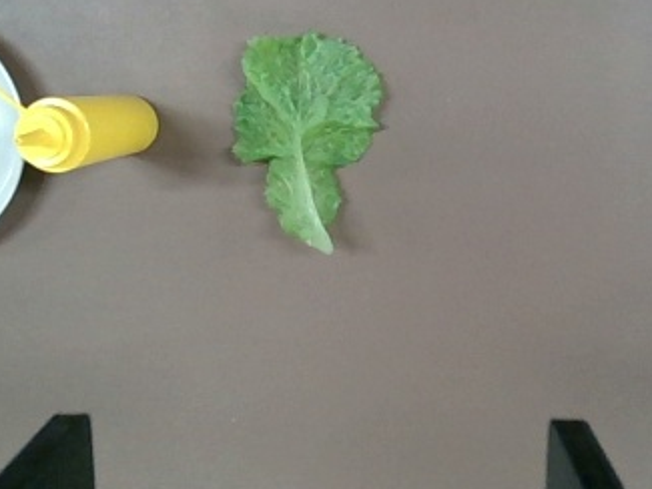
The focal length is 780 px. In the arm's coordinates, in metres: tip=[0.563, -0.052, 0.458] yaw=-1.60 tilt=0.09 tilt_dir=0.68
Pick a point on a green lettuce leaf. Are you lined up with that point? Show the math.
Green lettuce leaf: at (307, 103)
Going straight down, the gripper lands at: (394, 204)
Offset right in the image ~ -0.065 m
Offset up in the image ~ 0.081 m
Image right, in the arm's axes = (cos(yaw), sin(yaw)) = (cos(-1.60), sin(-1.60)) = (-0.029, -1.000)
Image up, in the arm's axes = (-sin(yaw), cos(yaw)) = (1.000, -0.029)
Move = offset right * image right + offset up * image up = -0.065 * (-0.029, -1.000) + 0.081 * (1.000, -0.029) = (0.083, 0.063) m
New position = tip + move = (0.563, -0.052) + (0.083, 0.063) = (0.646, 0.011) m
Distance to move = sqrt(0.083**2 + 0.063**2) = 0.104 m
Lined up (within 0.02 m)? 0.104 >= 0.02, so no
